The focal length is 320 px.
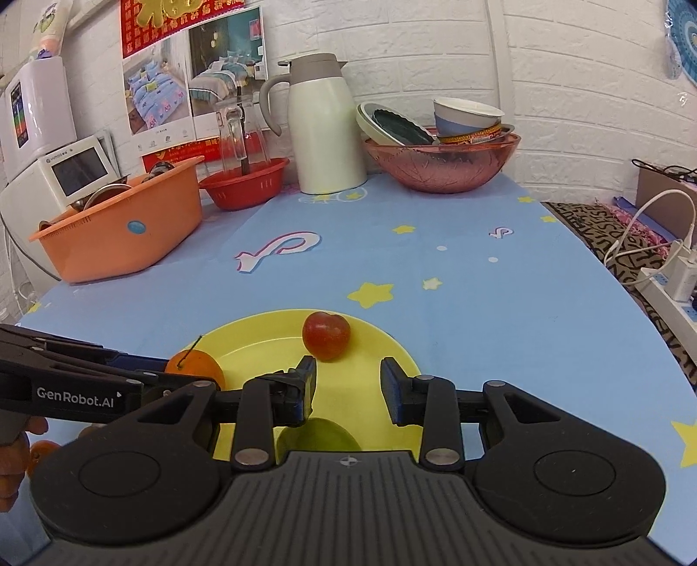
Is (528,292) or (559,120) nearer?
(528,292)

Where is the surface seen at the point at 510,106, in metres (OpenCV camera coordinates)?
(0.322, -0.355, 0.523)

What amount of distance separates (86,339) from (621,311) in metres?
0.528

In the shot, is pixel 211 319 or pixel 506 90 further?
pixel 506 90

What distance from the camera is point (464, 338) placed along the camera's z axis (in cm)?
21.4

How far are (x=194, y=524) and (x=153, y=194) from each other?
17.41 inches

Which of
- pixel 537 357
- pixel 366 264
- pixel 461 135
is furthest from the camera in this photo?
pixel 461 135

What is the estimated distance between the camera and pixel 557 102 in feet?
1.630

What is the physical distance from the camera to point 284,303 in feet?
0.927

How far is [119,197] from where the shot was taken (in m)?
0.315

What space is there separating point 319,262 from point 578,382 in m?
0.262

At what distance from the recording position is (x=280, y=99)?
53.4 centimetres

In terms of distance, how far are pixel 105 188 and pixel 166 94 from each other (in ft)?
1.268

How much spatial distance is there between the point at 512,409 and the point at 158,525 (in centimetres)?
8.6

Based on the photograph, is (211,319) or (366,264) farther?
(366,264)

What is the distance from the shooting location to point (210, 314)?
0.285m

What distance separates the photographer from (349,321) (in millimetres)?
217

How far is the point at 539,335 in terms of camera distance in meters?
0.201

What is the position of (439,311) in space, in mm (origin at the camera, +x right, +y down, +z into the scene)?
(69, 22, 243)

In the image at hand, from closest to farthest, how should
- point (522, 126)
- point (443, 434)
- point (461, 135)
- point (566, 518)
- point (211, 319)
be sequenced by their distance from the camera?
point (566, 518) < point (443, 434) < point (211, 319) < point (461, 135) < point (522, 126)

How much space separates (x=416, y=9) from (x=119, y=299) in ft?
2.305

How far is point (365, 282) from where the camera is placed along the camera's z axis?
29.2 centimetres

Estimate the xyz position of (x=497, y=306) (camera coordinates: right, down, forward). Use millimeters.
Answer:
(116, 18, 236)
